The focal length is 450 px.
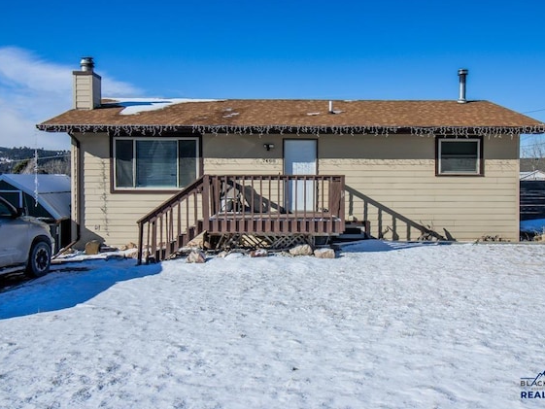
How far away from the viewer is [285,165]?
10603 mm

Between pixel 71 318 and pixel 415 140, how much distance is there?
8282mm

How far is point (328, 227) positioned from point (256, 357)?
191 inches

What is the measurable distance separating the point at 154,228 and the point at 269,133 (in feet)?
11.5

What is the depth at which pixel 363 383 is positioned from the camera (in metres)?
3.47

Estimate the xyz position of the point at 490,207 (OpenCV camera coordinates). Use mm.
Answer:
(5173, 69, 10593)

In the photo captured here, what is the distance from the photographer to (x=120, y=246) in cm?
1055

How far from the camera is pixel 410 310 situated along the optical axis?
5.37 m

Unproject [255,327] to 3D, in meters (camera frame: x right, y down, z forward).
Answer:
(-0.17, 1.32, 4.83)

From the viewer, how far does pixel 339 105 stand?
12.1 metres

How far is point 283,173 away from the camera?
34.9ft

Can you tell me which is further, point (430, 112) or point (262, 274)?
point (430, 112)

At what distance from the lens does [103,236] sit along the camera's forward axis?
10.6 meters

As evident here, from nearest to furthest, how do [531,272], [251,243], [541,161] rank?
1. [531,272]
2. [251,243]
3. [541,161]

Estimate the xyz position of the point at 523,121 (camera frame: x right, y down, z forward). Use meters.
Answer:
(5.83, -1.92, 10.33)

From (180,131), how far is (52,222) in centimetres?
374

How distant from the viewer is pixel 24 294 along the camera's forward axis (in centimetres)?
636

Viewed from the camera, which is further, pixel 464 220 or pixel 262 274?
pixel 464 220

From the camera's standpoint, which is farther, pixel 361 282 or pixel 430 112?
pixel 430 112

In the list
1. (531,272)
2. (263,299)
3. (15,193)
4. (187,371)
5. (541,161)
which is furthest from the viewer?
(541,161)

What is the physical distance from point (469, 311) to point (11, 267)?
656 cm

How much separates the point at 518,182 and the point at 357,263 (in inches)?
204

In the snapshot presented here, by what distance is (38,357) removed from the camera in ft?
13.5
